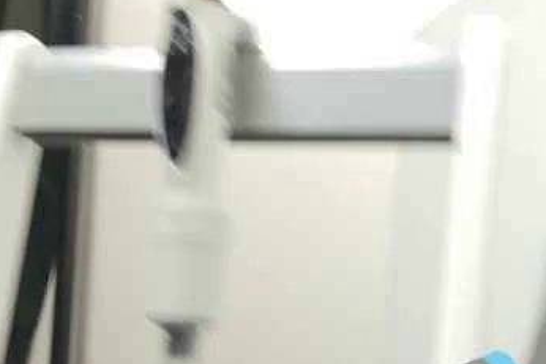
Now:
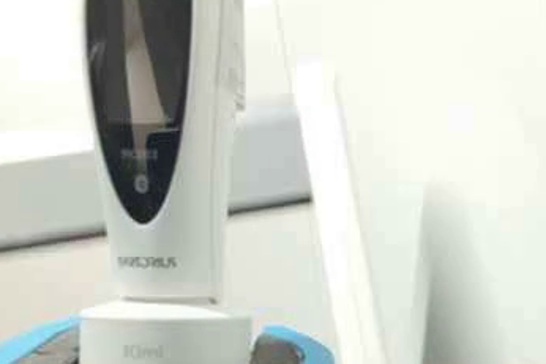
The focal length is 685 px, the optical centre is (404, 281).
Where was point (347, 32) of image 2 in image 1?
out of view
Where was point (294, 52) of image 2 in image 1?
[488, 18]
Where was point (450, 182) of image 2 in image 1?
out of view
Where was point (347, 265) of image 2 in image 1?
[471, 201]
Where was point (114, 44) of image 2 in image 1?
moved
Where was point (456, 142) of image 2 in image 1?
out of view
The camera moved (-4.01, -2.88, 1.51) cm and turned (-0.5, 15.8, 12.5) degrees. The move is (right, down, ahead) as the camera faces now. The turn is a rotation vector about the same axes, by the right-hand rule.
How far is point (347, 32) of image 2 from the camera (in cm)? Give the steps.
Match in image 1: out of view, so can't triangulate
Depth by eye ≈ 39.7 cm
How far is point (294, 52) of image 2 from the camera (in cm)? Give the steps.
Match in image 1: (488, 18)
Lens distortion: small
With the camera's turn undone = (488, 18) rotated by (0.5, -15.8, -12.5) degrees = (238, 16)
Parallax in x = 238 − 294 = -56 px
Pixels from centre = 238 − 404 = -166 px
Depth = (focal length × move right − pixels from centre × move ahead) ÷ parallax = (685 × (-4.01) − (-166) × 1.51) ÷ (-56) = (-2746.85 − (-250.66)) ÷ (-56) = -2496.19 ÷ (-56) = 44.6 cm
